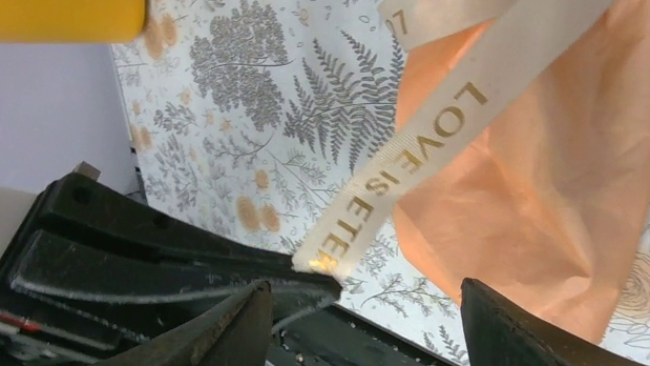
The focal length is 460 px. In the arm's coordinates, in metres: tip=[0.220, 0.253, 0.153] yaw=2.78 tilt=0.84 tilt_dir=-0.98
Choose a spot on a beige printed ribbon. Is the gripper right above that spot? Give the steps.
Beige printed ribbon: pixel (563, 1)
Spot straight below the gripper: (513, 202)
Offset right in the image ≈ 0.021 m
Offset up in the image ≈ 0.086 m
Image right, in the arm's axes = (cos(yaw), sin(yaw)) = (cos(2.78), sin(2.78)) = (-0.935, 0.354)
Image up, in the arm's axes = (-sin(yaw), cos(yaw)) = (-0.354, -0.935)
Move = offset right × image right + offset up × image up = 0.021 × (-0.935, 0.354) + 0.086 × (-0.354, -0.935) = (-0.050, -0.073) m
Target = tip + move = (0.220, 0.253) + (-0.050, -0.073) = (0.170, 0.180) m
Distance to move = √((-0.050)² + (-0.073)²) = 0.088 m
Lined up (within 0.02 m)? 0.088 ≥ 0.02, so no
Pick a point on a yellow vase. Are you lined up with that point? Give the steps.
Yellow vase: pixel (6, 8)
Spot straight below the gripper: (513, 202)
Offset right in the image ≈ -0.434 m
Offset up in the image ≈ 0.097 m
Image right, in the arm's axes = (cos(yaw), sin(yaw)) = (cos(2.78), sin(2.78)) = (-0.935, 0.354)
Image up, in the arm's axes = (-sin(yaw), cos(yaw)) = (-0.354, -0.935)
Move = offset right × image right + offset up × image up = -0.434 × (-0.935, 0.354) + 0.097 × (-0.354, -0.935) = (0.371, -0.244) m
Target = tip + move = (0.220, 0.253) + (0.371, -0.244) = (0.591, 0.009) m
Distance to move = √(0.371² + (-0.244)²) = 0.444 m
Lined up (within 0.02 m)? 0.444 ≥ 0.02, so no
